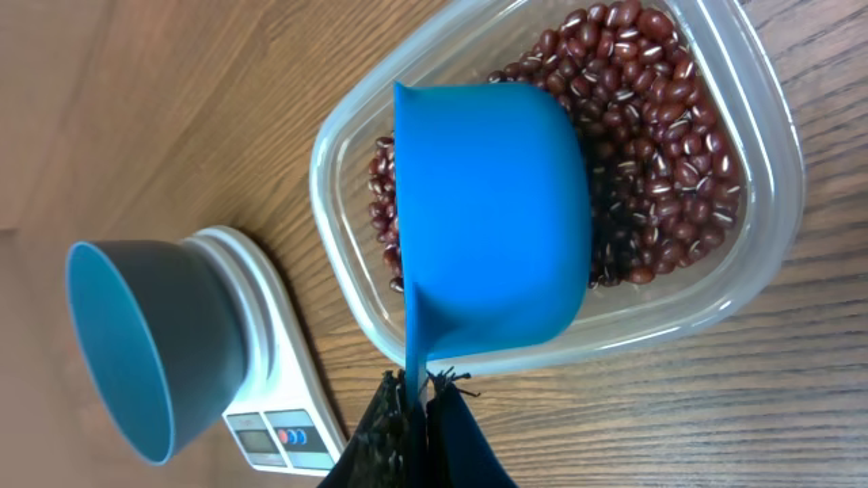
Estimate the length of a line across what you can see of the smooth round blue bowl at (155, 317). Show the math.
Actual size ≈ 13.7 cm
Edge pixels: (122, 241), (198, 432)
Size in the image = √((198 - 122)² + (432 - 241)²) = 206 px
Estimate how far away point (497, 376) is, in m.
0.245
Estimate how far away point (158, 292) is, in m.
0.271
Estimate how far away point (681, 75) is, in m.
0.126
